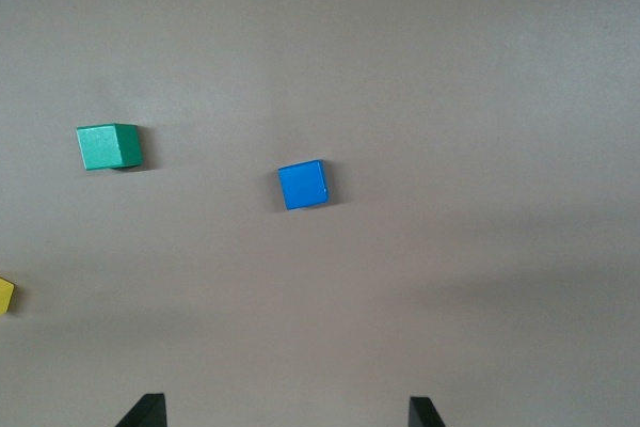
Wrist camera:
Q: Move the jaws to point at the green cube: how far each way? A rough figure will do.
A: 23 centimetres left and 15 centimetres up.
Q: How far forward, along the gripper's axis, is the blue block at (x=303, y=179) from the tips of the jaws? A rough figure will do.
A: Still 33 centimetres.
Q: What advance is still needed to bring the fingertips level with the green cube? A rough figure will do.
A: Close to 34 centimetres.
